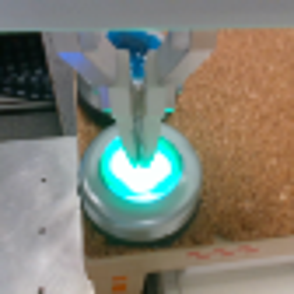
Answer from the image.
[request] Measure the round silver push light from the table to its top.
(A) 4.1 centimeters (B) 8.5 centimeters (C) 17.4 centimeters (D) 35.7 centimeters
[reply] (A)
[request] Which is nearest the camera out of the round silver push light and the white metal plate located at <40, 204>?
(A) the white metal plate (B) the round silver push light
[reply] (B)
